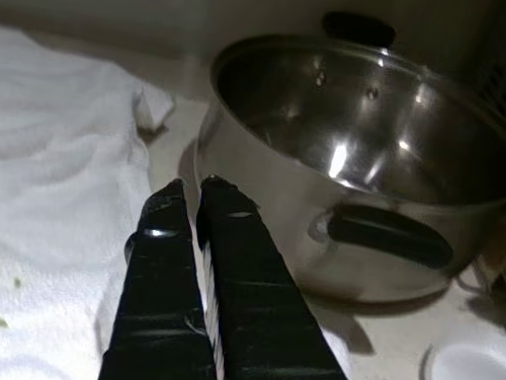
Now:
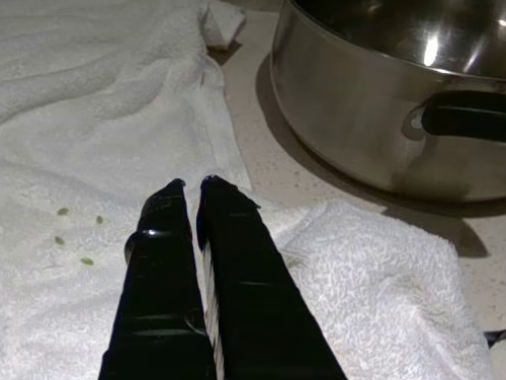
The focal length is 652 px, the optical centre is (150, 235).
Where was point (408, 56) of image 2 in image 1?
[318, 161]
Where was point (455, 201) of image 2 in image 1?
[350, 300]
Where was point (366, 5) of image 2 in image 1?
[285, 110]
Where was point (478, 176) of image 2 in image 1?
[370, 280]
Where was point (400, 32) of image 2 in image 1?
[312, 138]
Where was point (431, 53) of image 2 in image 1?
[338, 160]
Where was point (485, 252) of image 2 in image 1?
[371, 350]
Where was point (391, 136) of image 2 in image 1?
[297, 235]
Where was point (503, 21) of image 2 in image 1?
[402, 143]
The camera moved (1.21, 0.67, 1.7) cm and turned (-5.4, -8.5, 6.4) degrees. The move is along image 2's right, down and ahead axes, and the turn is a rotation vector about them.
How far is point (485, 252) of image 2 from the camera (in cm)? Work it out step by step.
Match in image 1: (371, 350)
Lens distortion: small
Corrected for the turn = (371, 350) rotated by (5.4, 8.5, -6.4) degrees = (491, 261)
Disparity in y = 261 - 252 = 9 px, too small to triangulate
Estimated depth ≈ 42.1 cm
